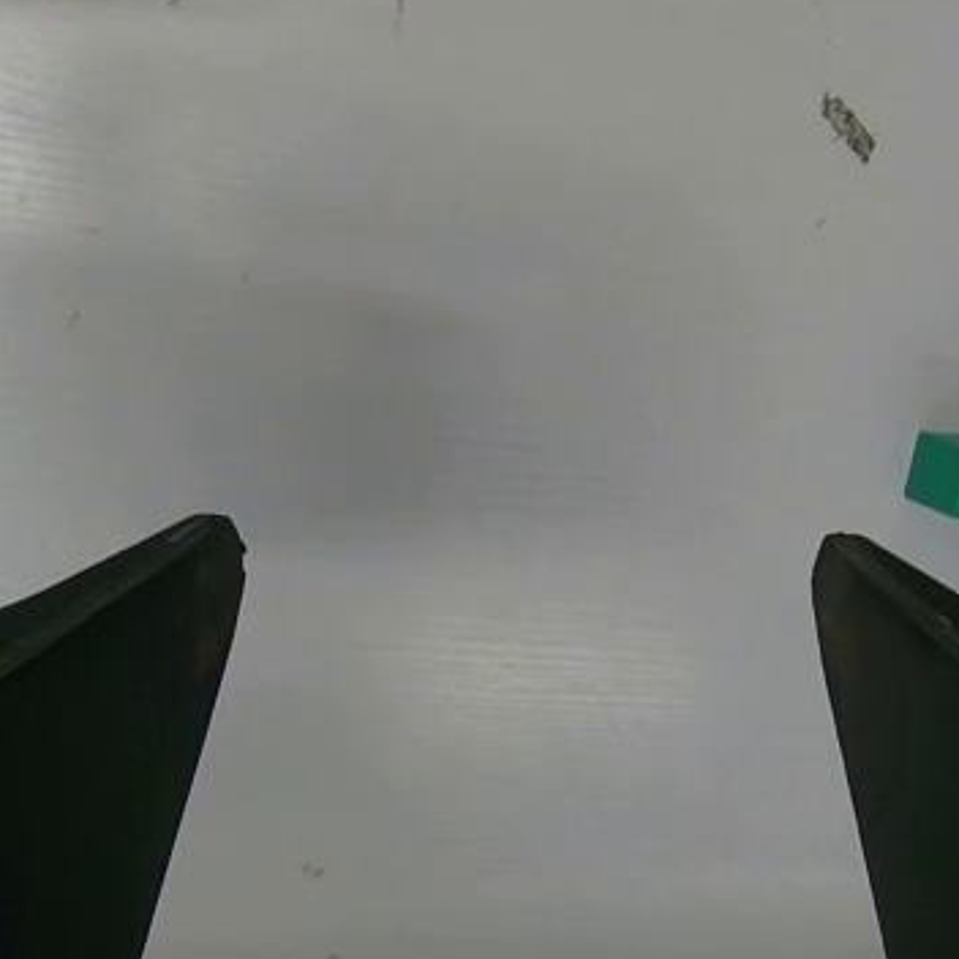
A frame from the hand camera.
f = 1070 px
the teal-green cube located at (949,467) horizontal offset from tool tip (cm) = right: 16.1
